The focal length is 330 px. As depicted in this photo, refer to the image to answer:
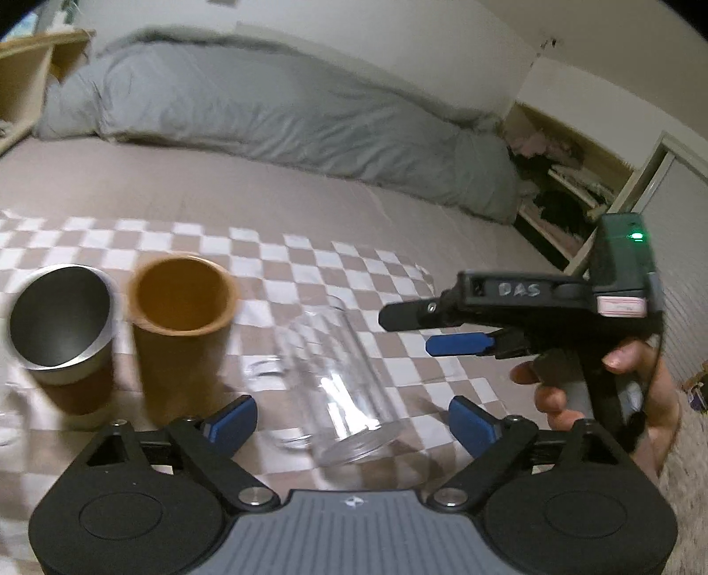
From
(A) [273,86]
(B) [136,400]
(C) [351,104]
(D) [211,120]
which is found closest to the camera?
(B) [136,400]

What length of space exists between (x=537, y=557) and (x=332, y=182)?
1.01 m

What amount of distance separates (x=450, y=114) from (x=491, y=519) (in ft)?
5.33

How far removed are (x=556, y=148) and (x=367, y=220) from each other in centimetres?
127.9

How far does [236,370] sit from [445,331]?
297 mm

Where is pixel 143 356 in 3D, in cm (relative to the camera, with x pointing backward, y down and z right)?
(-16.1, 1.9, -12.1)

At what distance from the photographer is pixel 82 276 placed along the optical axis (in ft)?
0.52

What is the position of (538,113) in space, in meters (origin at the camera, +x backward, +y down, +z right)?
(-1.246, -1.068, 0.943)

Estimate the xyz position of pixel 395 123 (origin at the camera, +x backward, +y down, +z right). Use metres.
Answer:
(-1.052, -0.733, 0.154)

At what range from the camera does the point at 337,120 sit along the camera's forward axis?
0.93 metres

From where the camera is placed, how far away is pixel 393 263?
534 millimetres

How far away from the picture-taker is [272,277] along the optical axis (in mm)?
388

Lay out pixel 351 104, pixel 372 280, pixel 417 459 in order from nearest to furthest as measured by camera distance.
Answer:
1. pixel 417 459
2. pixel 372 280
3. pixel 351 104

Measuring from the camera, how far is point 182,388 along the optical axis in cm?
18.3

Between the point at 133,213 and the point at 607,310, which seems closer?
the point at 607,310

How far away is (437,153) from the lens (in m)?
1.15

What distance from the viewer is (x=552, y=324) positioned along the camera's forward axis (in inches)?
5.72

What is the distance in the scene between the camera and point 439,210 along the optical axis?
44.03 inches

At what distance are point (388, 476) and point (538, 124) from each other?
1938 mm

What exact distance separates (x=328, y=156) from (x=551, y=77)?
130.9 cm

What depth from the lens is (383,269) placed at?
19.99 inches

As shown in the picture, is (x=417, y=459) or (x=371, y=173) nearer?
(x=417, y=459)
